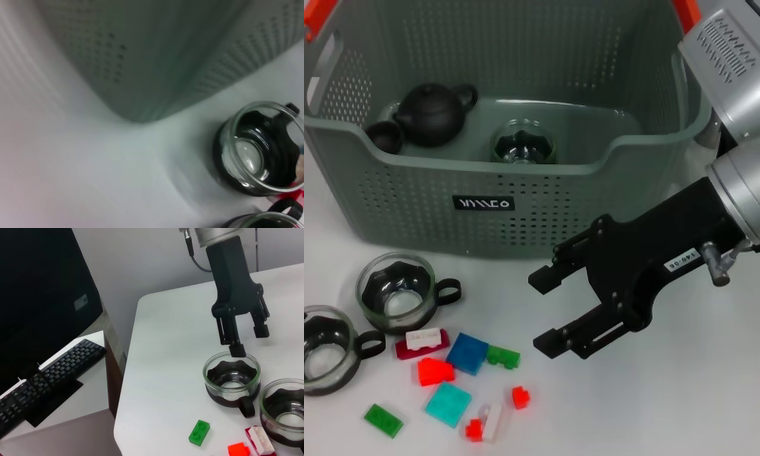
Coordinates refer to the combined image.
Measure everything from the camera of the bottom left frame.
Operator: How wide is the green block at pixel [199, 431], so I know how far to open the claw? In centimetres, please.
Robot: 1.7 cm
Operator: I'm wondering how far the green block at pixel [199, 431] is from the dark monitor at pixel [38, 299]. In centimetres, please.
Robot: 54.4 cm
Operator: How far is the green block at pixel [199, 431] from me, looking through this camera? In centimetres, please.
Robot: 37.6 cm
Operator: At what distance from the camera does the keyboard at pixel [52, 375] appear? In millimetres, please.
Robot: 836 mm
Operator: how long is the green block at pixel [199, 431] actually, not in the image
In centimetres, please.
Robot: 3.2 cm
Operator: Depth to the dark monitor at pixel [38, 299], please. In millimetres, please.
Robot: 726 mm
